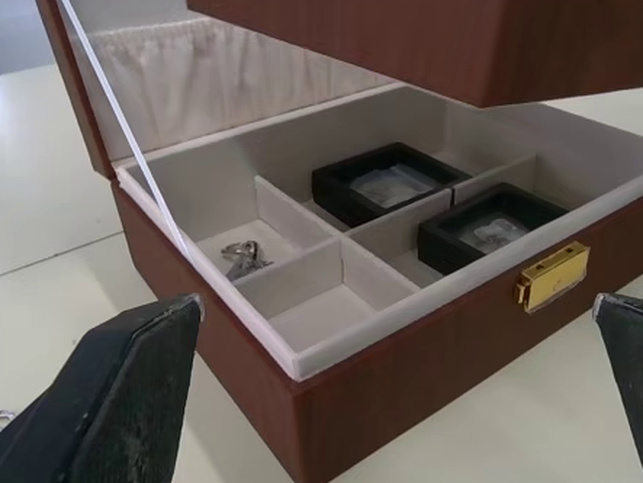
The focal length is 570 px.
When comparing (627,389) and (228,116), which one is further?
(228,116)

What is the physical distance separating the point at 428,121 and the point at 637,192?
0.156 meters

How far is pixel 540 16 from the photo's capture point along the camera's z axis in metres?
0.132

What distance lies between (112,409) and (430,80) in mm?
115

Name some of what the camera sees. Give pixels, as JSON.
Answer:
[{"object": "chain", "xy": [241, 257]}]

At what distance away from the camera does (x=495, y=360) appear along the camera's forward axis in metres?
0.222

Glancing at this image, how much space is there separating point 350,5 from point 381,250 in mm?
137

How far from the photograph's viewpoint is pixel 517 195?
0.299m

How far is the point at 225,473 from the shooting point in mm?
198

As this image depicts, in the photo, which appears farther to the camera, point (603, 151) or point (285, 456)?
point (603, 151)

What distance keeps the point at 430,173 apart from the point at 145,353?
281 mm

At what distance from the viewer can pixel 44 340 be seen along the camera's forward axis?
0.263m

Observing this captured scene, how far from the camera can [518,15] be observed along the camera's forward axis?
0.416ft

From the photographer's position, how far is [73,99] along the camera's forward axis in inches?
10.74

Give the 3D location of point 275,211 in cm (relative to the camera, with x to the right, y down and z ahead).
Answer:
(-2.4, -1.6, 30.7)

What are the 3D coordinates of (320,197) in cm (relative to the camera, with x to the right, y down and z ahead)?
(-0.1, -2.5, 33.4)

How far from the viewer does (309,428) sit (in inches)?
6.74

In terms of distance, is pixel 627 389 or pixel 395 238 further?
pixel 395 238
